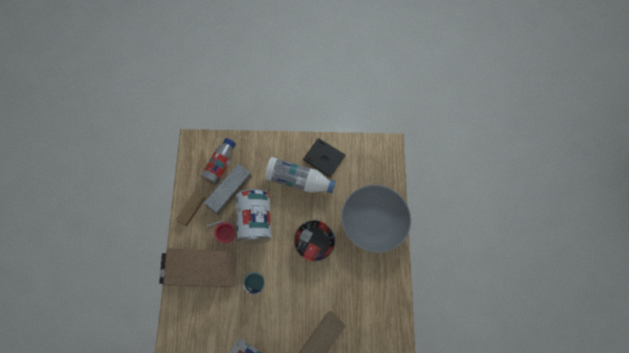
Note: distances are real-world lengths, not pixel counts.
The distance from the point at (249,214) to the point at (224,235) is 10.1 centimetres.
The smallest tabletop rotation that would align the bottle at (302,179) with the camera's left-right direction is 17 deg.
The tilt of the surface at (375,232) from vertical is 89 deg.
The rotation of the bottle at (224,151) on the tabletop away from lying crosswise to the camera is 66 deg.
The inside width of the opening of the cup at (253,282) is 4.2 centimetres.
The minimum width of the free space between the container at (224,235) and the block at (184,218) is 6.4 centimetres.
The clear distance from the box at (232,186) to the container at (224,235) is 2.3 centimetres.
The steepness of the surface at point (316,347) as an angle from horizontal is 65 deg.
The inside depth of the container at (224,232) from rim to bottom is 1.8 centimetres.
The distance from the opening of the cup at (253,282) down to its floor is 4.0 centimetres.
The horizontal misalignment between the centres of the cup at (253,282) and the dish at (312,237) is 15.9 centimetres.
